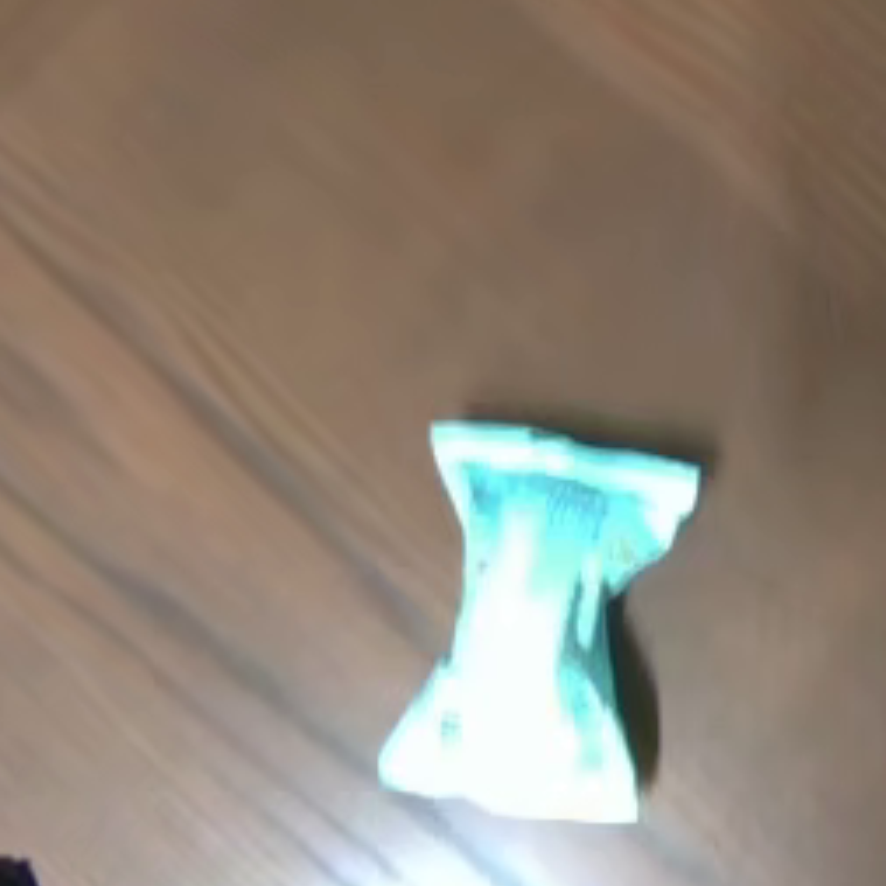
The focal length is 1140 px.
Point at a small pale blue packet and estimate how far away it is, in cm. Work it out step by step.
Location: (506, 740)
Edge pixels: (498, 809), (568, 441)
Size in pixels = √((568 − 498)² + (809 − 441)²) = 375 px
Physical size ≈ 11.8 cm
Distance = focal length × physical size / size in pixels = 1140 × 11.8 / 375 = 35.9 cm
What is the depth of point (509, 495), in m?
0.35
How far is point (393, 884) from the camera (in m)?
0.38
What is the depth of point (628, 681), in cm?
38.3
